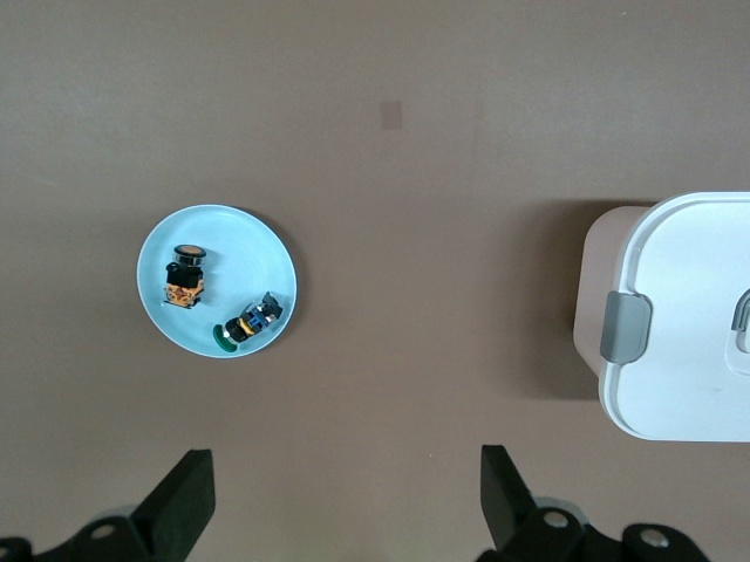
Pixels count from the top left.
If you stood in front of the camera facing into its lens, which hand would be on the side of the orange switch: right or left?
Answer:
right
Gripper shoves the orange switch sideways, camera view: which way does it go, left or right?
Answer:
left
